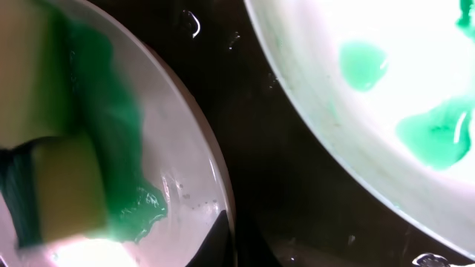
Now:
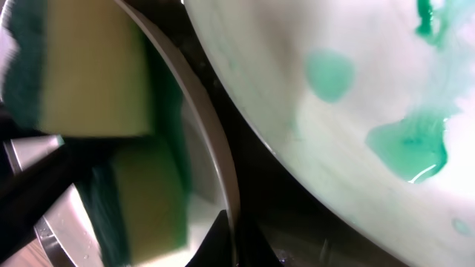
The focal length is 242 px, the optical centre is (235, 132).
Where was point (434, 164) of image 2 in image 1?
[458, 151]
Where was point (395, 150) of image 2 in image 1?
[421, 138]
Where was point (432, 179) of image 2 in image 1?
[455, 166]
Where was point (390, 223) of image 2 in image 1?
[422, 208]
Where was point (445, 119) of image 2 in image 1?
[469, 109]
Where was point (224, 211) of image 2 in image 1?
on the gripper
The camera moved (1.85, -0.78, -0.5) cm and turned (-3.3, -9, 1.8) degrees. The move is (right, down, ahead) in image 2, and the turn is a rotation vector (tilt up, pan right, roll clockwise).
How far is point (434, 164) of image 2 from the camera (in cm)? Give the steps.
In image 1: (458, 151)
Lens distortion: small
Without the rotation = (458, 151) rotated by (3.3, 9, -1.8) degrees = (541, 130)
Disparity in x = 541 - 434 = 107 px
Pixels from centre = 541 - 235 = 306 px
Depth = (focal length * move right - pixels from centre * move ahead) / disparity = (242 * 1.85 - 306 * (-0.5)) / 107 = (447.7 - (-153)) / 107 = 600.7 / 107 = 5.6 cm
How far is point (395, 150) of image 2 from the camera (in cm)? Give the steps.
In image 1: (421, 138)
Lens distortion: small
Without the rotation = (421, 138) rotated by (3.3, 9, -1.8) degrees = (491, 116)
Disparity in x = 491 - 395 = 96 px
Pixels from centre = 491 - 235 = 256 px
Depth = (focal length * move right - pixels from centre * move ahead) / disparity = (242 * 1.85 - 256 * (-0.5)) / 96 = (447.7 - (-128)) / 96 = 575.7 / 96 = 6.0 cm
